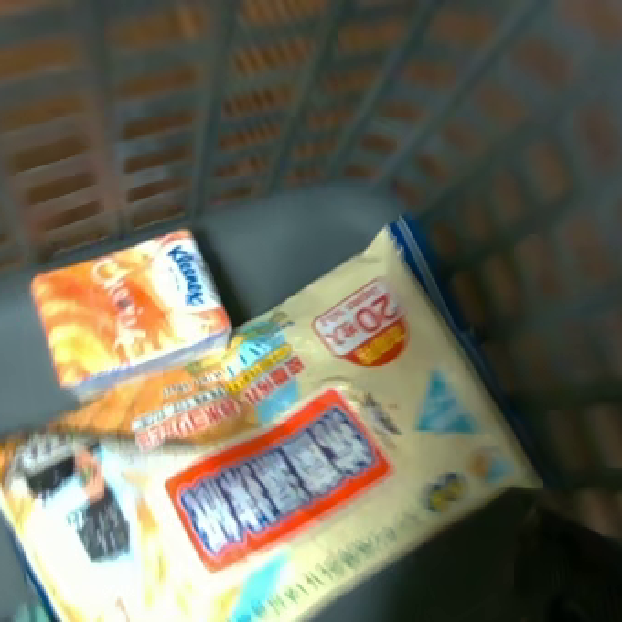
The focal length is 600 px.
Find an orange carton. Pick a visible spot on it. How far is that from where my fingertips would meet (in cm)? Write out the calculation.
Where the fingertips would meet: at (219, 540), depth: about 9.5 cm
Orange carton: at (134, 317), depth: about 24.5 cm
Ahead = object depth - fingertip depth = 24.5 - 9.5 = 15.0 cm
Right of the fingertips: about -3.6 cm
Down from the fingertips: about -3.9 cm
Distance = sqrt(ahead^2 + right^2 + down^2) = sqrt(15.0^2 + (-3.6)^2 + (-3.9)^2) = 15.9 cm
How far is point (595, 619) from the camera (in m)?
0.076
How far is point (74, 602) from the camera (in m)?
0.220
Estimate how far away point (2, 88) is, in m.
0.152
